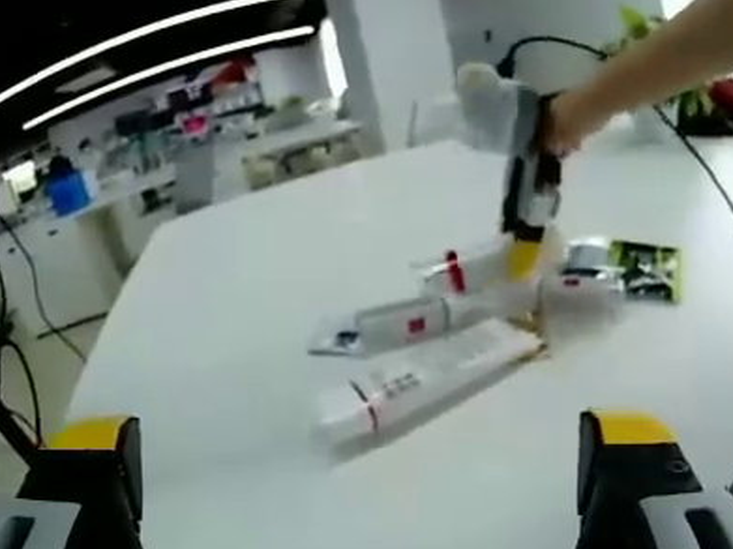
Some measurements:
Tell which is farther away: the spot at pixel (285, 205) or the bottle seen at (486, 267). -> spot at pixel (285, 205)
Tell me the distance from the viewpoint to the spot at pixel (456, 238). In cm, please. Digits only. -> 53
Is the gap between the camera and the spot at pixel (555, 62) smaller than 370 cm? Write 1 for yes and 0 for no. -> 1
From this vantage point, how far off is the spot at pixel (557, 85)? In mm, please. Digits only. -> 2335
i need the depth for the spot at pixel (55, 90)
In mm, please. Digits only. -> 3790
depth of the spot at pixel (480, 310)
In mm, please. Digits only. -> 363
